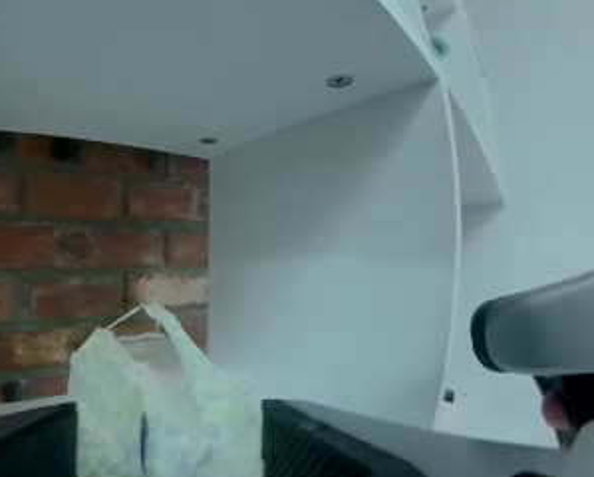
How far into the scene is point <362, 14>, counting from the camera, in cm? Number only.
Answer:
11.9
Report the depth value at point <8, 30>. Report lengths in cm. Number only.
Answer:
7.4
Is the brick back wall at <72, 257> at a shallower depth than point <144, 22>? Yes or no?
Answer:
No
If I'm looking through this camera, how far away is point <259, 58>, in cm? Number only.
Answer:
14.5
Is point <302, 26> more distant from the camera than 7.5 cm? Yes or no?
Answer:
Yes
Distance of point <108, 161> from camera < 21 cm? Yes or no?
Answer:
No
